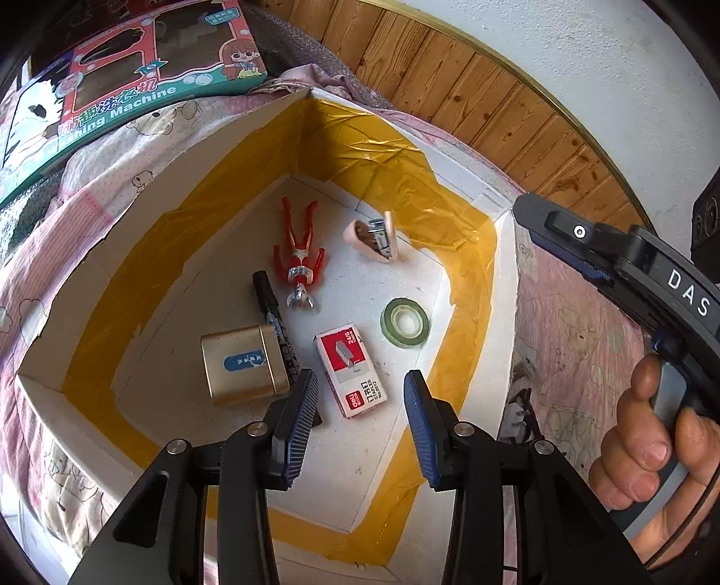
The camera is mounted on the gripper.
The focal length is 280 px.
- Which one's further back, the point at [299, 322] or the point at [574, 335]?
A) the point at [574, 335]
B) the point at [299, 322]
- A) the point at [574, 335]
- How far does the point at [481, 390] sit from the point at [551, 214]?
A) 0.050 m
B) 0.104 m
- B) 0.104 m
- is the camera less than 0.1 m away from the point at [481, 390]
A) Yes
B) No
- B) No
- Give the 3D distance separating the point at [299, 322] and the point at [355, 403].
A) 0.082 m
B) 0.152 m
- A) 0.082 m
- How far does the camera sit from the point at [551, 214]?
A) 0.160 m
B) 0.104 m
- B) 0.104 m
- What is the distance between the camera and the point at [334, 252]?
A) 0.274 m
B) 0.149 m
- A) 0.274 m
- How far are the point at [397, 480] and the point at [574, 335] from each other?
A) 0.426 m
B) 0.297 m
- A) 0.426 m
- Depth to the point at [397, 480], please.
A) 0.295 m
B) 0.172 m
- B) 0.172 m
